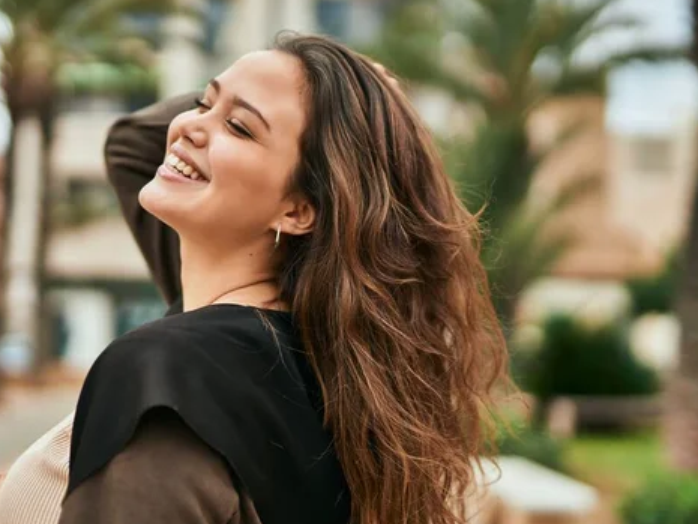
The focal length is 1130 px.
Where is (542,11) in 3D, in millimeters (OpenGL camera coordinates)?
(2362, 3059, -13810)

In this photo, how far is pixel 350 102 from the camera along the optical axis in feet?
5.20

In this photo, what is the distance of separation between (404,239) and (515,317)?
39.5 ft

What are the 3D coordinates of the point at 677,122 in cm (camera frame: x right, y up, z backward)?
(964, 409, -3324)

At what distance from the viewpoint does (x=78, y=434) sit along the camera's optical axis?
1.32 m

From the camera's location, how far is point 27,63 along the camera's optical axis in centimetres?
1804

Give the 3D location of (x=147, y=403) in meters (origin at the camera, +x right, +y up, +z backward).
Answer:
(-0.23, -0.16, -1.27)

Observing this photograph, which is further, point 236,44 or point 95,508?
point 236,44

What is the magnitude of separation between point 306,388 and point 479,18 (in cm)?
1307

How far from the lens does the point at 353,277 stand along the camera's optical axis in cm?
156

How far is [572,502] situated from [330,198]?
24.2ft

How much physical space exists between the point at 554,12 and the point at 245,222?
13.0 meters

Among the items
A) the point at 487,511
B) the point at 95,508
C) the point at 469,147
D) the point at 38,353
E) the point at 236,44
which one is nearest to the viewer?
the point at 95,508

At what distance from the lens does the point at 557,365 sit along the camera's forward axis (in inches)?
648

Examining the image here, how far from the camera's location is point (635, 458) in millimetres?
13814

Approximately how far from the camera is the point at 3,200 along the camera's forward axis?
20.5 m

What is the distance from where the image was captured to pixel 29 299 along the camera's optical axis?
39.0m

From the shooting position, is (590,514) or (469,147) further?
(469,147)

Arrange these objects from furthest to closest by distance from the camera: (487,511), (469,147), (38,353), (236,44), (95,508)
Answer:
(236,44)
(38,353)
(469,147)
(487,511)
(95,508)

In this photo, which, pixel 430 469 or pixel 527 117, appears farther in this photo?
pixel 527 117

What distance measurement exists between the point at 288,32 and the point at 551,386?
15.0 metres

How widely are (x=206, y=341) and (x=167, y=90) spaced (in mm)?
34377

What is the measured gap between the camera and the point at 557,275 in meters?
20.9
